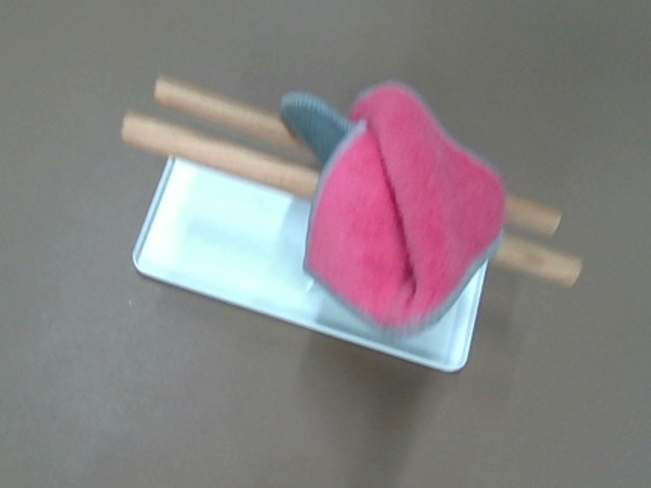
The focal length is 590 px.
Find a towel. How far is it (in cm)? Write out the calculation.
Position in the image: (407, 211)
Opposite edges: (383, 84), (419, 327)
Size in the image = sqrt((419 - 383)^2 + (327 - 84)^2) = 246 px
Real size ≈ 9.4 cm
Depth = focal length * real size / size in the image = 590 * 9.4 / 246 = 22.5 cm
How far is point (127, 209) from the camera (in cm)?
40.5
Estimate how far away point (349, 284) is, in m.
0.230
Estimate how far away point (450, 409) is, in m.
0.398
